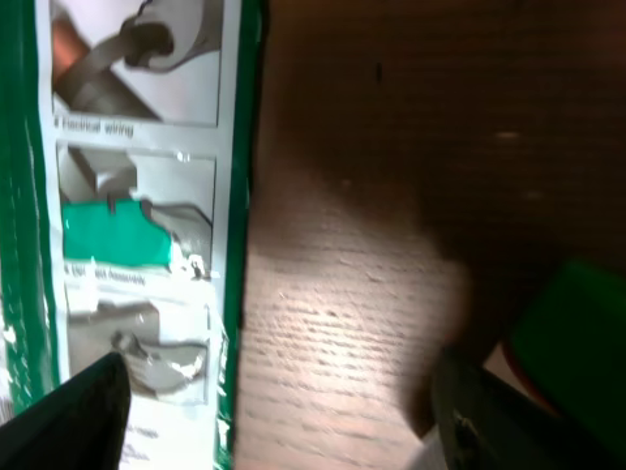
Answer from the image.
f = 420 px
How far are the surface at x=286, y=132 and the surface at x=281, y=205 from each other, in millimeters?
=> 22 millimeters
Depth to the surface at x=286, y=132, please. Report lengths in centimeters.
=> 12.7 centimeters
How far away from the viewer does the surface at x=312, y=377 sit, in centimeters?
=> 14.6 centimeters
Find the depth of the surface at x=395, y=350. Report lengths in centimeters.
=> 13.9 centimeters
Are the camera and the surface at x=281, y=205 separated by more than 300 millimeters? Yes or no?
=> No
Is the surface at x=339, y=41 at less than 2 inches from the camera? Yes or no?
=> No
